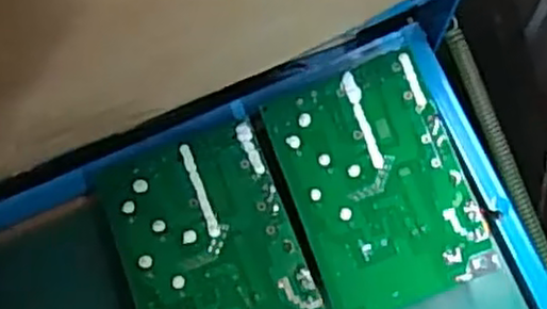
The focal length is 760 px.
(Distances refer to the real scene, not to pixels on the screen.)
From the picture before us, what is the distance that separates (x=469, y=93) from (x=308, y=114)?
161mm

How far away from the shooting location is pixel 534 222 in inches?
26.31

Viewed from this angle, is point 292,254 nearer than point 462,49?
Yes

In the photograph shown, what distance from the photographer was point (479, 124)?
684mm

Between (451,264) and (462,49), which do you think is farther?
(462,49)

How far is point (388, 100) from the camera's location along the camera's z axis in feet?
2.062

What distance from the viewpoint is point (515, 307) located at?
0.657 m

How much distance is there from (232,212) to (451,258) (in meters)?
0.181

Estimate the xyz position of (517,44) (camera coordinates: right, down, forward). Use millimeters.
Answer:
(226, -102, 697)

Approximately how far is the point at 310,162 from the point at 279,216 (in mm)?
52

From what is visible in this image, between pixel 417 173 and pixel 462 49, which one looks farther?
pixel 462 49

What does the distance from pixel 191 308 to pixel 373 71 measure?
242mm

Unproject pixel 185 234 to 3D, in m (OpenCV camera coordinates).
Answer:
(-0.071, 0.065, 0.618)

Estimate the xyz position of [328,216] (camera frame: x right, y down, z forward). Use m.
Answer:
(0.045, 0.051, 0.626)

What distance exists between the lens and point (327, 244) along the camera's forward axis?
623mm

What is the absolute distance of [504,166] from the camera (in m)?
0.675

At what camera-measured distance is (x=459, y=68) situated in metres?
0.692

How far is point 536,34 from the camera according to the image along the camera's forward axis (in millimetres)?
673

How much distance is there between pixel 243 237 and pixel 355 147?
118 mm

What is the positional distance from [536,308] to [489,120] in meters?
0.170

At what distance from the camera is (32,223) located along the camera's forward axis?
686 millimetres
